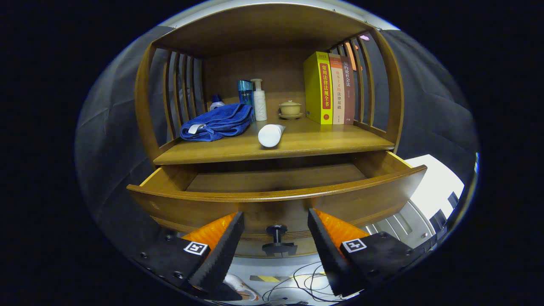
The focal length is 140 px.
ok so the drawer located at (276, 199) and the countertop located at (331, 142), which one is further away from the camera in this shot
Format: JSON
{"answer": "countertop"}
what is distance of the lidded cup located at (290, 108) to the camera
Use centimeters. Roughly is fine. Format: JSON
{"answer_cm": 44}
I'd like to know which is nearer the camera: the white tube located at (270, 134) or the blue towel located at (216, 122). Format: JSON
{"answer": "white tube"}
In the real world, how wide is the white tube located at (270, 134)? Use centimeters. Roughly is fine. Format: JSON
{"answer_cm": 4}
